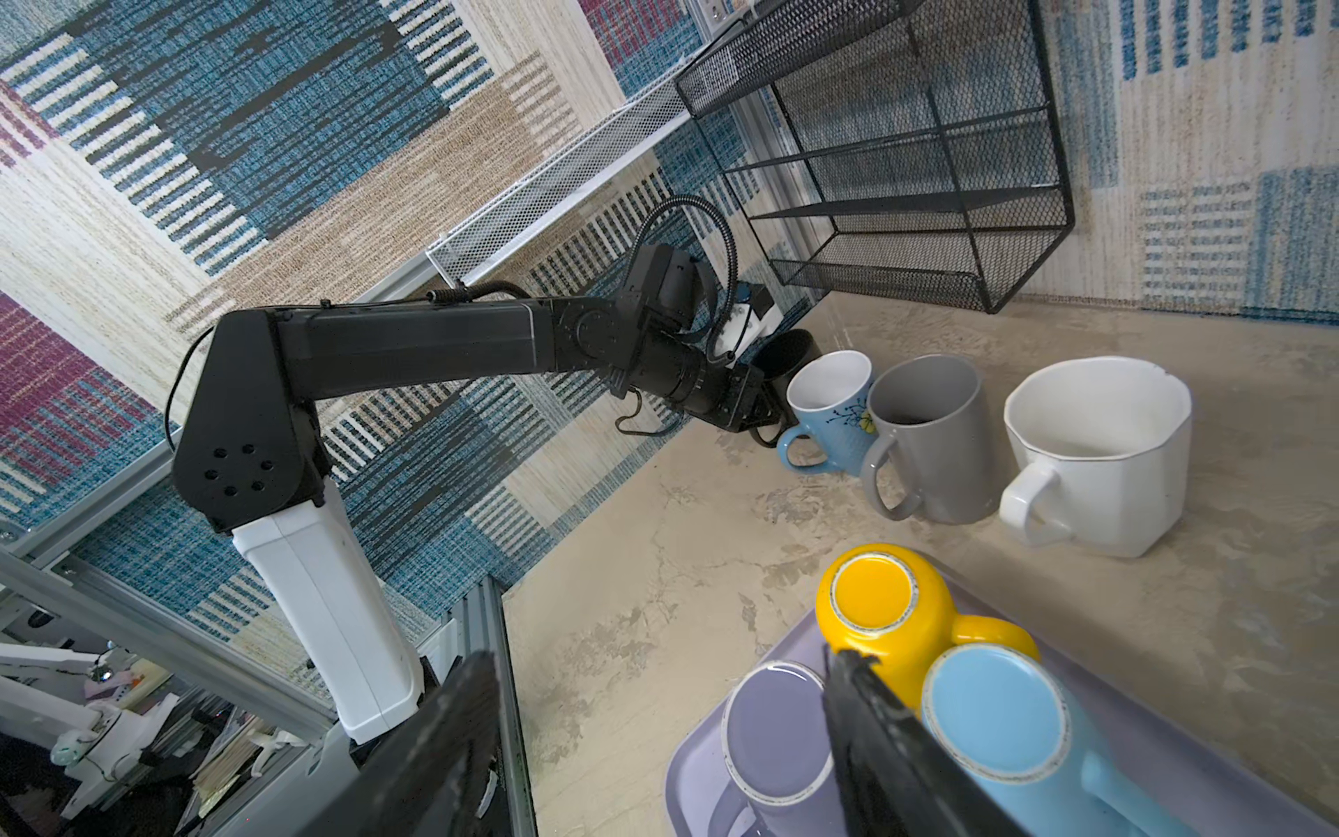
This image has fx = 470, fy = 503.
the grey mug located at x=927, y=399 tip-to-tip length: 13.0 cm
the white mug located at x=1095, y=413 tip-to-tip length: 11.6 cm
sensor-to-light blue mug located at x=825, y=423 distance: 43.7 cm
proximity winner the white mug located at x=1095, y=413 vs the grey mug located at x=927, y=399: the white mug
